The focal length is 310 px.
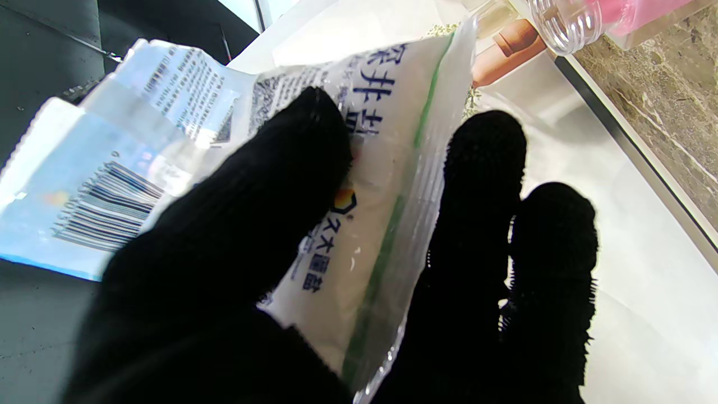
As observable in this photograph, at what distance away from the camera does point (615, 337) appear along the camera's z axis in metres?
0.468

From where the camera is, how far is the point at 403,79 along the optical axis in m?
0.087

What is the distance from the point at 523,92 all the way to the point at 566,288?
0.648 m

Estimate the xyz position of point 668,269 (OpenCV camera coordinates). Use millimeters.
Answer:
(460, 95, 454)

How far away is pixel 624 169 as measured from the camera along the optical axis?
0.508 meters

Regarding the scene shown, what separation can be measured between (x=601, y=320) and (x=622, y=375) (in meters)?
0.080

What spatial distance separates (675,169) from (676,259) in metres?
0.159

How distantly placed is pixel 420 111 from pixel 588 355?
581 millimetres

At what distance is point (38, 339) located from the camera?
1496mm

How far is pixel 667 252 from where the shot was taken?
1.505 ft

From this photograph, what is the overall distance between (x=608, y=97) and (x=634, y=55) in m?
0.128

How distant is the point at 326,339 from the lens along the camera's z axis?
8.3cm

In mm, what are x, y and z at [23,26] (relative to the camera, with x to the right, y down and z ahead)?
(-1881, -998, 1644)

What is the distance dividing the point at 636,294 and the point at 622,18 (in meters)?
0.487

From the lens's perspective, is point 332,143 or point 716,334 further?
point 716,334

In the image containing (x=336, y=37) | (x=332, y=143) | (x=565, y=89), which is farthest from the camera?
(x=336, y=37)

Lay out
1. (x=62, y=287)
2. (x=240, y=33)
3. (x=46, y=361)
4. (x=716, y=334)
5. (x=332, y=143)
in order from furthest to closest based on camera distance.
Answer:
(x=240, y=33)
(x=62, y=287)
(x=46, y=361)
(x=716, y=334)
(x=332, y=143)

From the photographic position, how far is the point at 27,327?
1476 mm

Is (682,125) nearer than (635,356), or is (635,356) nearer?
(682,125)

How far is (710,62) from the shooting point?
25.0 cm

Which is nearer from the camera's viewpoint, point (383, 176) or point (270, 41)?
point (383, 176)

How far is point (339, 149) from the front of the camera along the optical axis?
8.0cm

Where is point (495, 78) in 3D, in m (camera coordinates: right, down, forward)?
(0.281, -0.272, 0.649)
